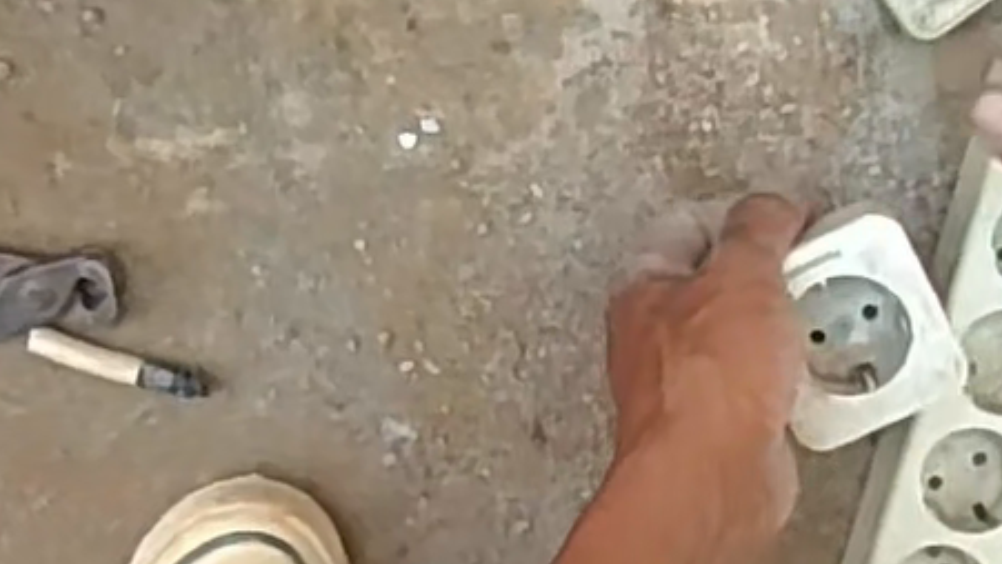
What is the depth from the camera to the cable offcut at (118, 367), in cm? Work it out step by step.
Opposite edges: (24, 340), (210, 391)
Real span across the line of sight ≈ 7.0 cm
Apparent span = √((210 - 24)² + (391 - 340)²) = 193 px
Focal length ≈ 1420 px
Distance from the camera = focal length × real span / apparent span = 1420 × 7.0 / 193 = 51.5 cm
